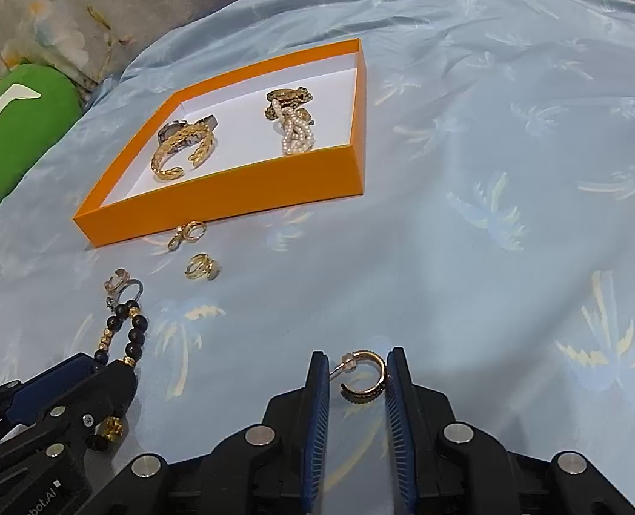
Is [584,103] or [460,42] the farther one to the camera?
[460,42]

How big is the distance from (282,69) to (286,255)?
0.245m

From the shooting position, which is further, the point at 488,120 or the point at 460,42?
the point at 460,42

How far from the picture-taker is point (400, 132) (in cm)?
23.1

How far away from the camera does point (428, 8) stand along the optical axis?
1.222ft

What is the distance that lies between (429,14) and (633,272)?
1.282 ft

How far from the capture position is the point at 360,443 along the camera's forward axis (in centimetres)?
11.3

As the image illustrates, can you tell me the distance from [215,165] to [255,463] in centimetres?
24.2

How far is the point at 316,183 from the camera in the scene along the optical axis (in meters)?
0.196

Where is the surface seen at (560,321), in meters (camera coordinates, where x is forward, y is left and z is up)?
(0.115, -0.088, -0.023)

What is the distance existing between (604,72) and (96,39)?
794 millimetres

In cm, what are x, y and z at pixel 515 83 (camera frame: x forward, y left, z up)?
(24.3, -15.1, 14.0)

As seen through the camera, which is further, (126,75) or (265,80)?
(126,75)

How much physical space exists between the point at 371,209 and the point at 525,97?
0.541 feet

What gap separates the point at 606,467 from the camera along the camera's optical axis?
7.7 cm

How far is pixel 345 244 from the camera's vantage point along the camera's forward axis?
17.7 centimetres

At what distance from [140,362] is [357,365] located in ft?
0.353

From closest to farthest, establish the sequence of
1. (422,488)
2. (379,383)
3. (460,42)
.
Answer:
(422,488)
(379,383)
(460,42)

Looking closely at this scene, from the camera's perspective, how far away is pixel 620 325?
0.103 meters

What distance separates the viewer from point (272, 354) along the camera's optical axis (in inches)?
5.80

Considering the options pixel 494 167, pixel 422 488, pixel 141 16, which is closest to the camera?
pixel 422 488

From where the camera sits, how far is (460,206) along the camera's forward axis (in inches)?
6.73

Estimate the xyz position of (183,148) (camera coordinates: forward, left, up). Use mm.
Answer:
(321, 125, 100)
